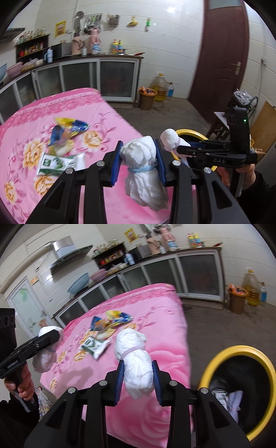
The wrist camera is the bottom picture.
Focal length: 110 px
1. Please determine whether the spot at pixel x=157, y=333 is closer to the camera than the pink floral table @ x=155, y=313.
yep
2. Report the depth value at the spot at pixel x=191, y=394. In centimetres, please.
6.5 cm
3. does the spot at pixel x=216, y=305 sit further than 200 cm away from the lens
nope
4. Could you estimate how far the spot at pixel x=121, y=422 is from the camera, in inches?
6.2 in
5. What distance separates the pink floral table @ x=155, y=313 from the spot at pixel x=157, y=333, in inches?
4.7 in
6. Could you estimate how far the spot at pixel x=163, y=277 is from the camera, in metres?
1.254 m
